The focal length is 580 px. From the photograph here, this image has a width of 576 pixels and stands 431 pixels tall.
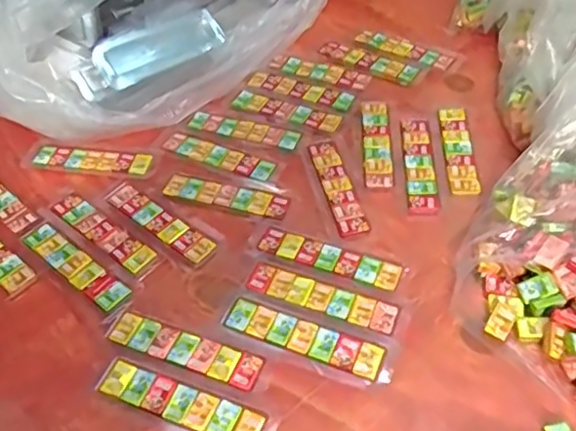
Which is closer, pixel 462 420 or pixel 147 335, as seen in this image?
pixel 462 420

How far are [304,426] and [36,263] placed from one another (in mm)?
273

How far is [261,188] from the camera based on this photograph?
539 mm

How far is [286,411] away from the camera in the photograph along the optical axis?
400 millimetres

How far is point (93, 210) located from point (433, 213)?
30.7 centimetres

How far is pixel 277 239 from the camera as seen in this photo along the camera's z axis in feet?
1.628

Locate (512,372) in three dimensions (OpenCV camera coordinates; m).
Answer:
(0.160, 0.112, 0.416)

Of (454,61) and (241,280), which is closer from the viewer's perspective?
(241,280)

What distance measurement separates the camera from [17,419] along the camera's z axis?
410mm

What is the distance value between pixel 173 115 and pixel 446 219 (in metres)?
0.300

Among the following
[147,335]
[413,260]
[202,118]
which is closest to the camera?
[147,335]

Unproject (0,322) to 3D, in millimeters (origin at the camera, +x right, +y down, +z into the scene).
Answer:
(-231, 86, 468)

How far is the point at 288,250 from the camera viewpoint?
1.594 feet

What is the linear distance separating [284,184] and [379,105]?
0.146m

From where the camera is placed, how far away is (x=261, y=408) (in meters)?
0.399

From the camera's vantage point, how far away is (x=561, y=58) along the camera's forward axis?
506 mm

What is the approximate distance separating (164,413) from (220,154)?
260 millimetres

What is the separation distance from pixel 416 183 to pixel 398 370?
18.3 centimetres

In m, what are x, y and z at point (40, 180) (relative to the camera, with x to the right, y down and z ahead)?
(-0.242, -0.034, 0.572)

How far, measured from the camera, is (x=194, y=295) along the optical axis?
469 millimetres

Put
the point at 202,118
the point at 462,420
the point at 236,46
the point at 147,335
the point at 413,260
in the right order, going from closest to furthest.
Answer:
the point at 462,420, the point at 147,335, the point at 413,260, the point at 202,118, the point at 236,46

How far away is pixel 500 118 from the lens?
590 mm

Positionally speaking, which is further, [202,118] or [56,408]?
[202,118]
